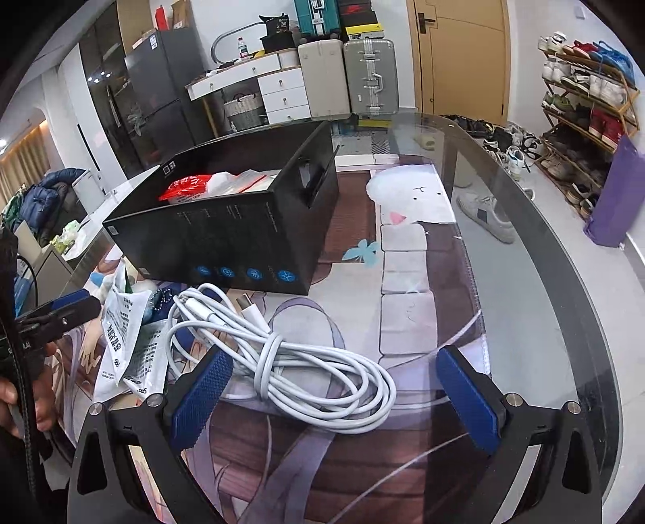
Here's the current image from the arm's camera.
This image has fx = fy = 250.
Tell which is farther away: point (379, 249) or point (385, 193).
point (385, 193)
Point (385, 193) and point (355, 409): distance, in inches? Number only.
7.4
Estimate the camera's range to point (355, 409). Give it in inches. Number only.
4.0
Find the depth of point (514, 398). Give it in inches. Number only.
2.4
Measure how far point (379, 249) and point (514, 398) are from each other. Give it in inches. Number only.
5.2
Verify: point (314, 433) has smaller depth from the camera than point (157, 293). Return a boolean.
True
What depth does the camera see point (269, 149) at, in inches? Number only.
7.7
